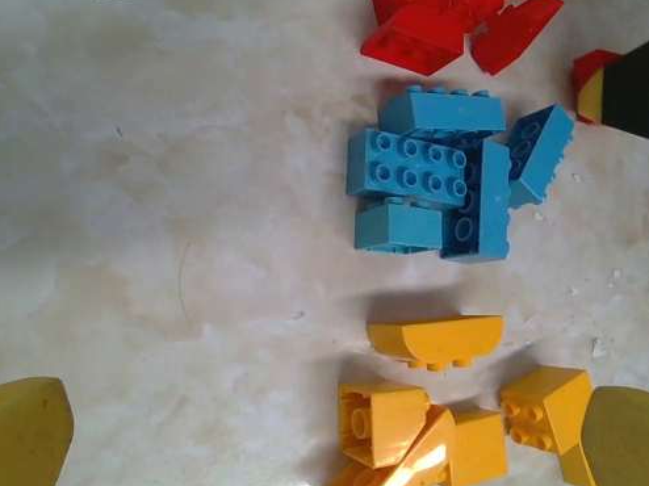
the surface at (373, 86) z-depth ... 28.7 cm
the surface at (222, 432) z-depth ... 22.8 cm
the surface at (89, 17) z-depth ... 22.2 cm
